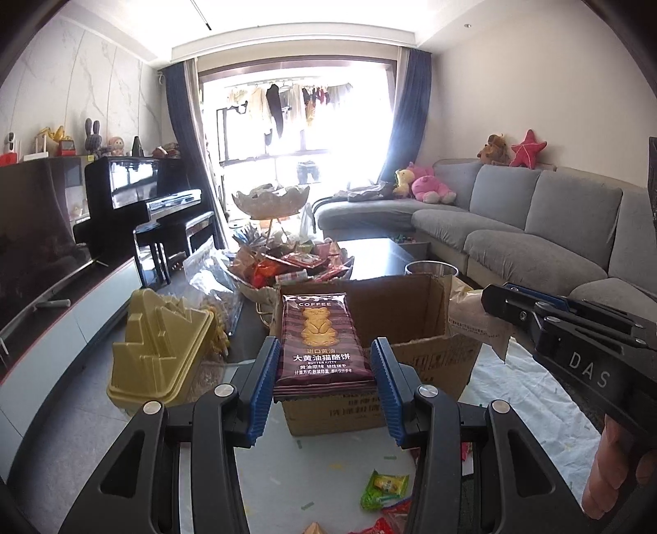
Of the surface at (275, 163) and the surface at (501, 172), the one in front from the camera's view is the surface at (501, 172).
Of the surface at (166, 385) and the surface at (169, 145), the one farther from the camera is the surface at (169, 145).
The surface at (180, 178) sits 2.2 m from the camera.
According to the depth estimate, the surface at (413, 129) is 2.4 m from the camera.
